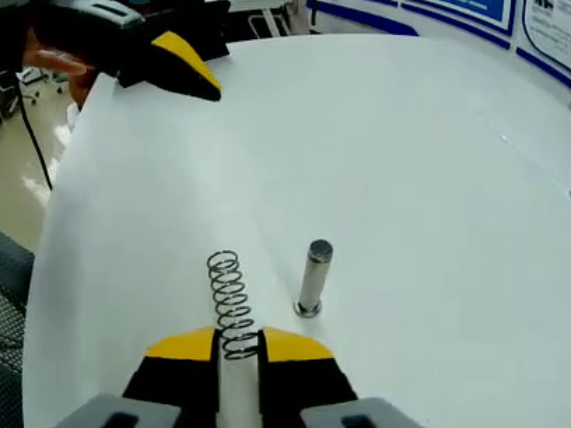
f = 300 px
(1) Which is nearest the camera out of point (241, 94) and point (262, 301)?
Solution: point (262, 301)
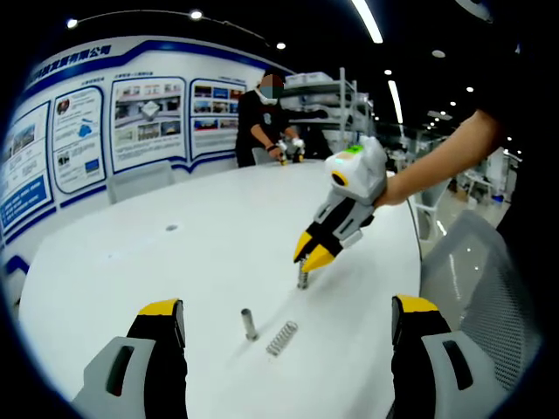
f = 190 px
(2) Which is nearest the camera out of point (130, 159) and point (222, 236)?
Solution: point (222, 236)
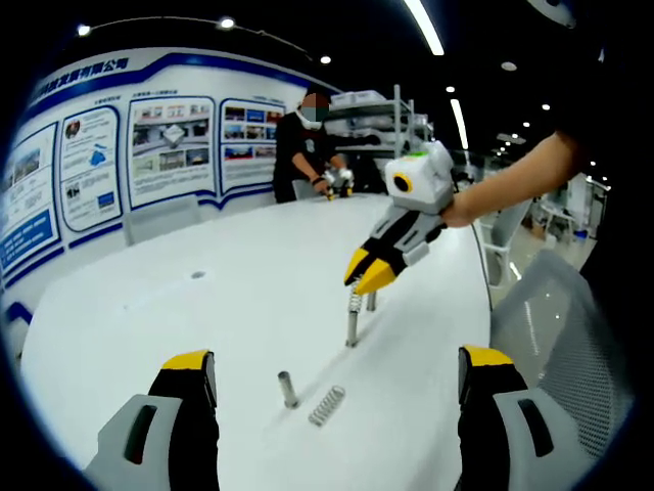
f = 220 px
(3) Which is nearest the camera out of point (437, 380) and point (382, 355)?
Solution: point (437, 380)
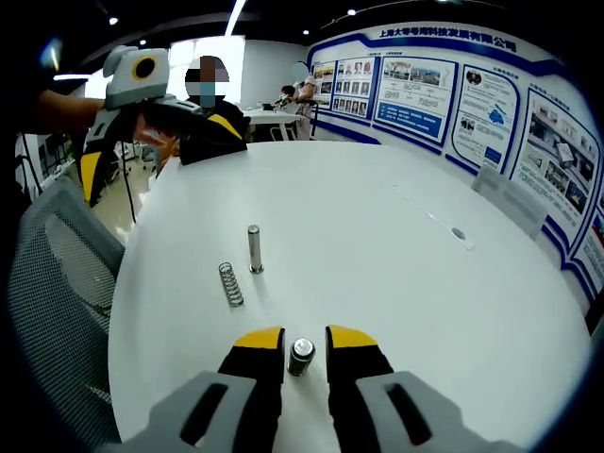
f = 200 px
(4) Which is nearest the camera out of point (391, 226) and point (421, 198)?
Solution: point (391, 226)
